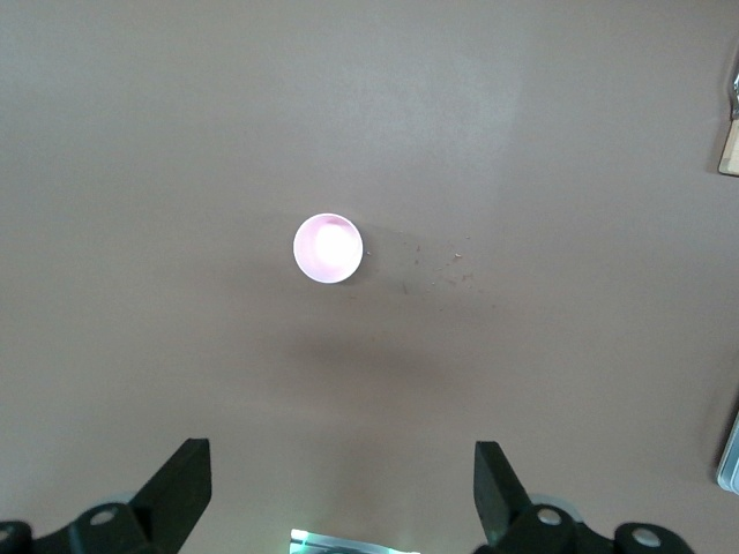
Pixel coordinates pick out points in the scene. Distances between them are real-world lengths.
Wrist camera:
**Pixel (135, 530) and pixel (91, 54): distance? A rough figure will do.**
620 millimeters

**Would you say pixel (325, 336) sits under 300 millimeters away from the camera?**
no

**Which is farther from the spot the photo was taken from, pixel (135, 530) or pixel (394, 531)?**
pixel (394, 531)

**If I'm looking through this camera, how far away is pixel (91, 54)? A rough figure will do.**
538 millimeters

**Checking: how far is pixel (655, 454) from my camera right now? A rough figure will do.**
614 millimeters

